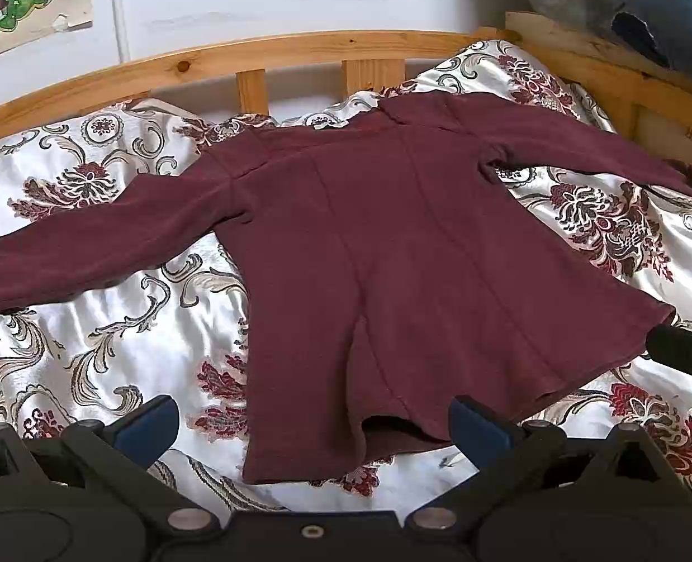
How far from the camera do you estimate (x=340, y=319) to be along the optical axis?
330 millimetres

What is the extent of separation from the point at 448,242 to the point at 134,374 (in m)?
0.317

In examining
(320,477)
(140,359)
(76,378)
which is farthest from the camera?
(140,359)

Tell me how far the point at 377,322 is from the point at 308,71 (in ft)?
1.751

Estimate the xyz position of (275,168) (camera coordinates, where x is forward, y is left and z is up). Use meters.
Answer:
(0.493, 0.085, 0.138)

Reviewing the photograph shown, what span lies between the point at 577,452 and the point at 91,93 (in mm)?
701

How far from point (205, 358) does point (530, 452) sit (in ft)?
0.874

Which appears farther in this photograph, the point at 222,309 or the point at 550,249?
the point at 550,249

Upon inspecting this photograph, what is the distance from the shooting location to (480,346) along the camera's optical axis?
311 mm

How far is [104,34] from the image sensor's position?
0.520 meters

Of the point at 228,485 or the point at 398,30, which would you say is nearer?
the point at 228,485

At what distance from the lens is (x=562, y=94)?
599 mm

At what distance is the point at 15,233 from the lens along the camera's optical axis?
312 mm

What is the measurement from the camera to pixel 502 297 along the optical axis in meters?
0.358

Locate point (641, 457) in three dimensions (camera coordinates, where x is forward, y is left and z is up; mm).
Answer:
(72, -69, -39)

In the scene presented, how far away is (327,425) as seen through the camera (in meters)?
0.257

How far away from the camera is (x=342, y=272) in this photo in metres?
0.376
